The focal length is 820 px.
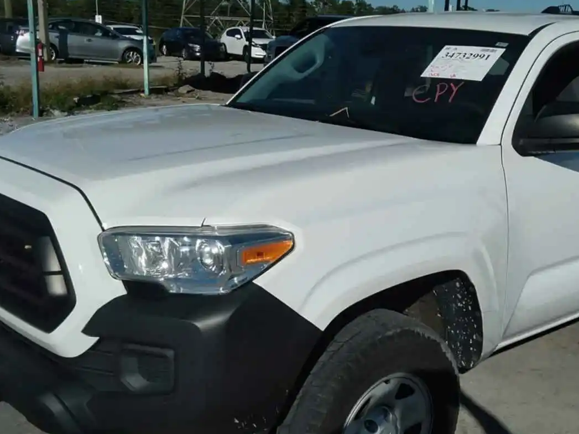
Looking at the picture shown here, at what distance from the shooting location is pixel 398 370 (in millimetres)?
2806

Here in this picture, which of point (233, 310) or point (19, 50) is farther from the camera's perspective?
point (19, 50)

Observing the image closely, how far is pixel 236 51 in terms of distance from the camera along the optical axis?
35.5 m

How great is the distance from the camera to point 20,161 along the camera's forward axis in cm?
312

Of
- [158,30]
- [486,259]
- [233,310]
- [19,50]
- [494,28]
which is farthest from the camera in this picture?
[158,30]

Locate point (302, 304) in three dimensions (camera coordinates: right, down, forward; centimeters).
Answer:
(4, 27, 253)

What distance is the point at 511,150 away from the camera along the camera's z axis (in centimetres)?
327

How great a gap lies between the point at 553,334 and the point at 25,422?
3.09 m

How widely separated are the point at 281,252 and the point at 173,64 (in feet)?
101

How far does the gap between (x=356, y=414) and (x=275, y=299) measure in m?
0.61

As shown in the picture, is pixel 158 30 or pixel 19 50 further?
pixel 158 30

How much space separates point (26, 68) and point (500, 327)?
25.2 metres

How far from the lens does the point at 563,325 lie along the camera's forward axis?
4133 millimetres

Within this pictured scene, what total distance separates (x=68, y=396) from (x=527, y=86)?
7.27 ft

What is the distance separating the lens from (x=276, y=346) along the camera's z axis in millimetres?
2482

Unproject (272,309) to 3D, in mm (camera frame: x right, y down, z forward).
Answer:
(-50, 280, 2474)

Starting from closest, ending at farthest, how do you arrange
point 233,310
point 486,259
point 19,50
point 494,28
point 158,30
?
1. point 233,310
2. point 486,259
3. point 494,28
4. point 19,50
5. point 158,30

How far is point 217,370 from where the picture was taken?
240cm

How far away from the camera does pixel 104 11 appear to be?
63235mm

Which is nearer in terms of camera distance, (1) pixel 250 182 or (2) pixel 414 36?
(1) pixel 250 182

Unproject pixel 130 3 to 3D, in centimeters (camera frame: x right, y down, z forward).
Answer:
(-1143, -1556, 6115)

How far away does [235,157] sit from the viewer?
297 centimetres

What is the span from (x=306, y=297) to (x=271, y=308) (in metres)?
0.13
